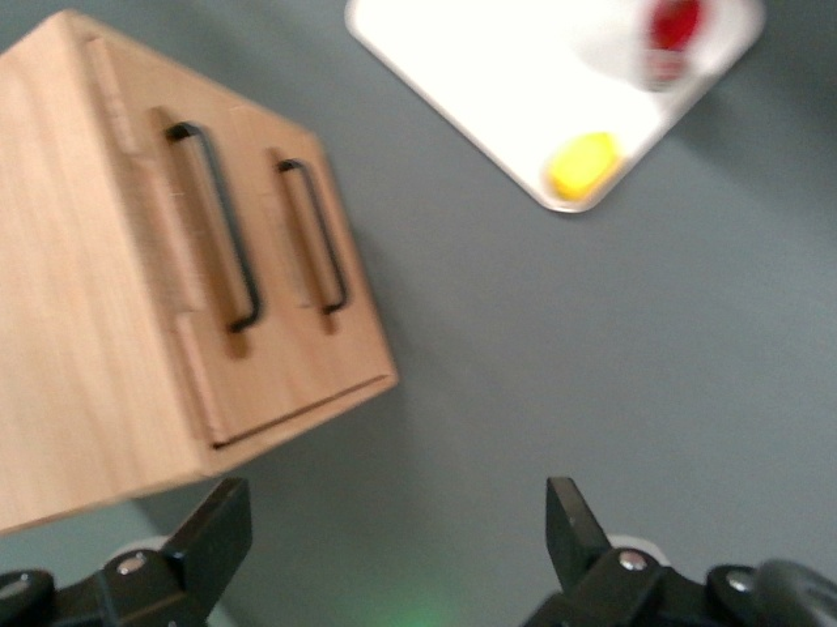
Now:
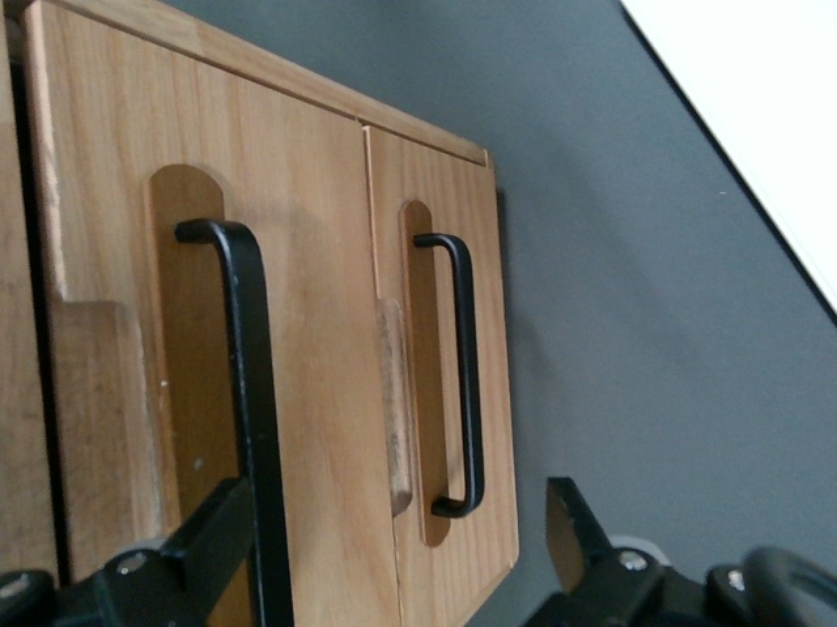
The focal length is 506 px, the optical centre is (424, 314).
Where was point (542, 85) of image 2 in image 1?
[334, 89]
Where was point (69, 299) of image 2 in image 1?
[135, 152]
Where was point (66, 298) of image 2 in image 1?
[133, 151]
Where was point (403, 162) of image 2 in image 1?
[261, 128]
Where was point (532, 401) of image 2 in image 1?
[378, 278]
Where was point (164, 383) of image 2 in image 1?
[178, 194]
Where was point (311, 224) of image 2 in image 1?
[221, 147]
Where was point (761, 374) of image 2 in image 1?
[486, 213]
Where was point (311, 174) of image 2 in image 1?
[216, 124]
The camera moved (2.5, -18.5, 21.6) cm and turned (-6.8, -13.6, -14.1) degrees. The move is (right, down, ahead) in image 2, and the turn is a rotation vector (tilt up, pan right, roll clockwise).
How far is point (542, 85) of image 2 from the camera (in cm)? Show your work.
Match in image 1: (334, 89)
Lens distortion: small
Corrected for the turn = (334, 89) rotated by (6.8, 13.6, 14.1) degrees = (521, 12)
Parallax in y = 12 - 85 = -73 px
Pixels from centre = 12 - 314 = -302 px
Depth = (focal length * move down - pixels from centre * move ahead) / parallax = (506 * (-18.5) - (-302) * 21.6) / (-73) = (-9361 - (-6523.2)) / (-73) = -2837.8 / (-73) = 38.9 cm
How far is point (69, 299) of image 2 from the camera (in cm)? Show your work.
Match in image 1: (135, 152)
Lens distortion: small
Corrected for the turn = (135, 152) rotated by (6.8, 13.6, 14.1) degrees = (318, 52)
Parallax in x = 318 - 69 = 249 px
Pixels from centre = 318 - 424 = -106 px
Depth = (focal length * move right - pixels from centre * move ahead) / parallax = (506 * 2.5 - (-106) * 21.6) / 249 = (1265 - (-2289.6)) / 249 = 3554.6 / 249 = 14.3 cm
